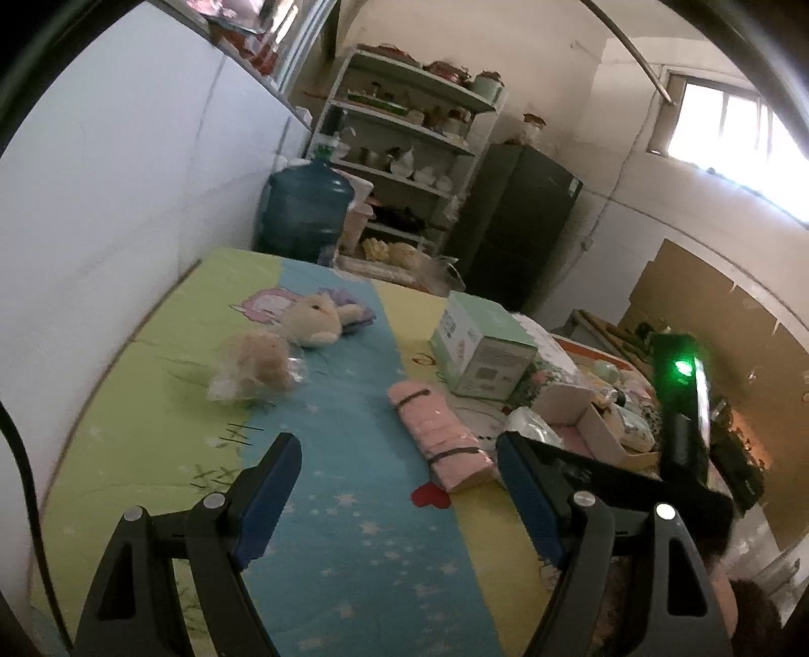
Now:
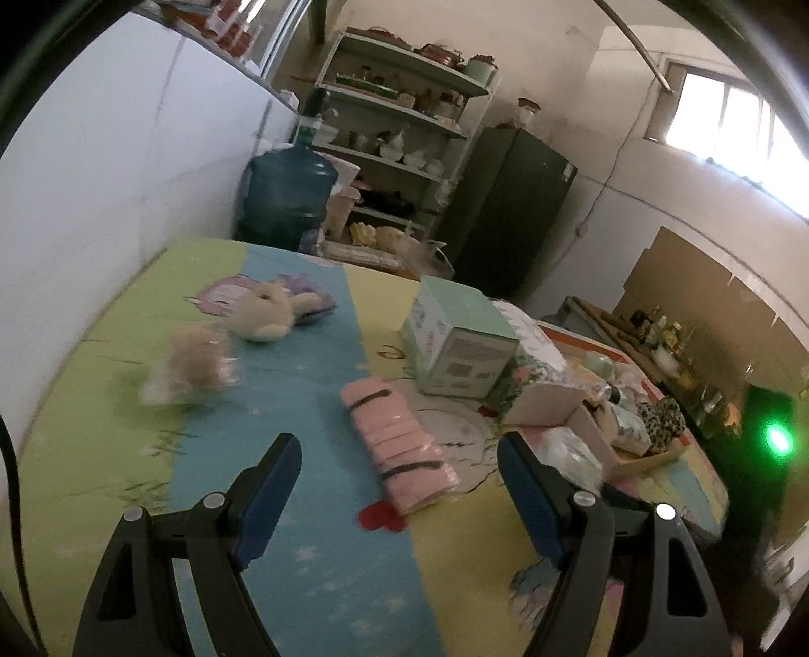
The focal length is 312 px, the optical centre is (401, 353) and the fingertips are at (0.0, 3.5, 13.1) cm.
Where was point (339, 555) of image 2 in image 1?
[397, 529]
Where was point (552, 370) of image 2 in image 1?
[565, 373]
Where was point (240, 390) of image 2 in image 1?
[300, 388]
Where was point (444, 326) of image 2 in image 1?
[474, 335]
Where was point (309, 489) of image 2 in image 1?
[367, 474]
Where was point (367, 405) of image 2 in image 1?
[412, 402]
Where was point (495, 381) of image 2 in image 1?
[516, 384]
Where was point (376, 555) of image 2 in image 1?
[428, 528]
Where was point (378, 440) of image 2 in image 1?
[424, 431]
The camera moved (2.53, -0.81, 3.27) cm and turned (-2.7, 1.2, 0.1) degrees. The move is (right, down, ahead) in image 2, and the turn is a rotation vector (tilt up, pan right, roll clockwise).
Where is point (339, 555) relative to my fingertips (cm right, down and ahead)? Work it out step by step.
In image 1: (397, 529)
Lens distortion: too large to triangulate
Estimated depth ≈ 12.7 cm
Right of the camera ≈ -3.1 cm
Down from the camera ≈ 9.9 cm
From the fingertips = (right, down, depth) − fingertips = (-3.1, 9.9, 12.7) − (0.0, 3.5, 13.1) = (-3.1, 6.4, -0.4) cm
Is that point where the fingertips would close? no
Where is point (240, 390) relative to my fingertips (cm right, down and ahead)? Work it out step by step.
In image 1: (300, 388)
Lens distortion: too large to triangulate
Estimated depth ≈ 18.3 cm
Right of the camera ≈ -10.5 cm
Down from the camera ≈ 2.4 cm
From the fingertips = (right, down, depth) − fingertips = (-10.5, 2.4, 18.3) − (0.0, 3.5, 13.1) = (-10.5, -1.1, 5.2) cm
Is that point where the fingertips would close? no
